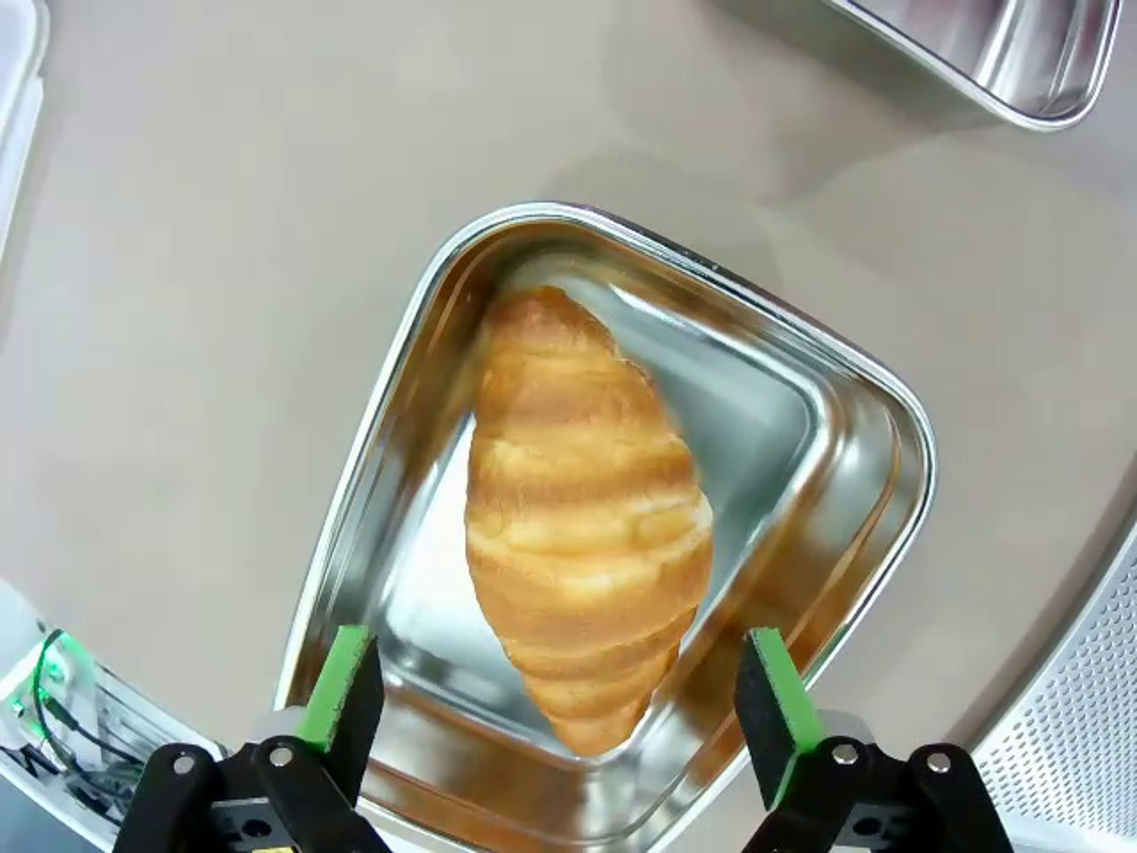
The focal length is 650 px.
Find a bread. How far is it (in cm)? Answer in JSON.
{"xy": [587, 535], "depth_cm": 15.5}
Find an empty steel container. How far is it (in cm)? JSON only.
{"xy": [995, 54], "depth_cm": 13.9}
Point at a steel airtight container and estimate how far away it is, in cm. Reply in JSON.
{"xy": [382, 446], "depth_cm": 15.1}
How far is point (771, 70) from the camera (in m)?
0.16
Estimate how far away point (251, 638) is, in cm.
23.1
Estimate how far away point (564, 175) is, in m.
0.17
